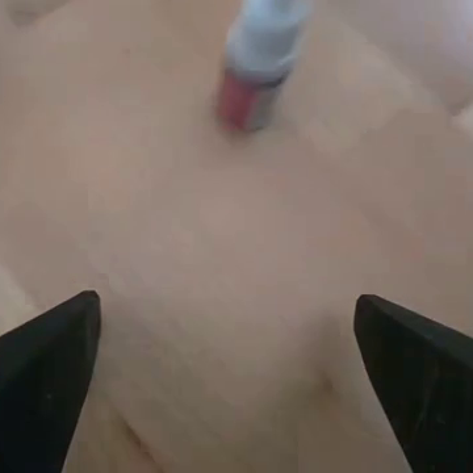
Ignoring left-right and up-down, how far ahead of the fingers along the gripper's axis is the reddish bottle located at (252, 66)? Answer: ~0.015 m.
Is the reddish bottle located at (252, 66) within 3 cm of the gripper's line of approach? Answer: No.
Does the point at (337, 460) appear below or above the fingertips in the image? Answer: Below.
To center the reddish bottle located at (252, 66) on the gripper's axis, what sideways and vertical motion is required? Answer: Right by 0.004 m, up by 0.058 m.
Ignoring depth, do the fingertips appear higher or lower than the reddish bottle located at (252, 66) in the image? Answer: Lower.
